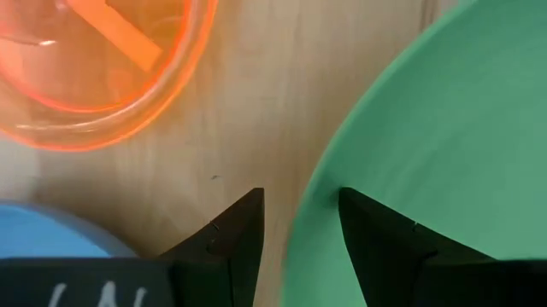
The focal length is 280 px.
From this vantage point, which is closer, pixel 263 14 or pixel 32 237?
pixel 263 14

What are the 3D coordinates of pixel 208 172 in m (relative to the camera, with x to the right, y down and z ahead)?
(-0.031, 0.008, 0.130)

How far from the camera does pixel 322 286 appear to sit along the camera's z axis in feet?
0.42

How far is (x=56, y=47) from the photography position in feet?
0.42

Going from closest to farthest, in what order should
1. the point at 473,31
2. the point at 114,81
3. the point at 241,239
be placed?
1. the point at 241,239
2. the point at 473,31
3. the point at 114,81

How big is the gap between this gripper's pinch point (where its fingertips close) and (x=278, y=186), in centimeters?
1.9

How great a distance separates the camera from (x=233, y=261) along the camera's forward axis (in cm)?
6.2

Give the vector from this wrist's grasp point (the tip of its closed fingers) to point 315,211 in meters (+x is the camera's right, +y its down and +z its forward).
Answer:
(0.007, 0.005, 0.012)

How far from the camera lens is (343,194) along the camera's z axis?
10.2cm

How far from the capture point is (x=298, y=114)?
11.9 cm

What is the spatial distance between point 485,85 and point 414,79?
0.084ft

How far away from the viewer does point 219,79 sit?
121mm

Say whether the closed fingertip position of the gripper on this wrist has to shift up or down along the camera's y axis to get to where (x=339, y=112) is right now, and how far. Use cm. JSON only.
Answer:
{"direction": "up", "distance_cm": 3.7}

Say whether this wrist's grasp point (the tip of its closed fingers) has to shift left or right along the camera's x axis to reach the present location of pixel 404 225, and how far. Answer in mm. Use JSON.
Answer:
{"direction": "right", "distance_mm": 24}

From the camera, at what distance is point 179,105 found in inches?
4.94

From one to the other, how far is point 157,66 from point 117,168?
0.179 ft

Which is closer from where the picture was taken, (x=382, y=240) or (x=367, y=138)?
(x=382, y=240)

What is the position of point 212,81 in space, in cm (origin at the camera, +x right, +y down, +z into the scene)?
(-2.8, -3.3, 12.1)

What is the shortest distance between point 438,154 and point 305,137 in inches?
2.13

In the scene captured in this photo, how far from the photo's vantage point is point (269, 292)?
0.444ft

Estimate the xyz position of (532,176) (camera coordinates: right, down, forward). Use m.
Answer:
(0.101, 0.008, 0.108)

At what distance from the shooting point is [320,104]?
0.382ft

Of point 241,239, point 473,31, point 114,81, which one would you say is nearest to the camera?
point 241,239

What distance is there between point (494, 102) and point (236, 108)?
10.2 centimetres

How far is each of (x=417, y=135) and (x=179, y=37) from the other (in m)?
0.11

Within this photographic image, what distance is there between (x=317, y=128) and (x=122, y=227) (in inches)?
4.38

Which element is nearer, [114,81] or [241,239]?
[241,239]
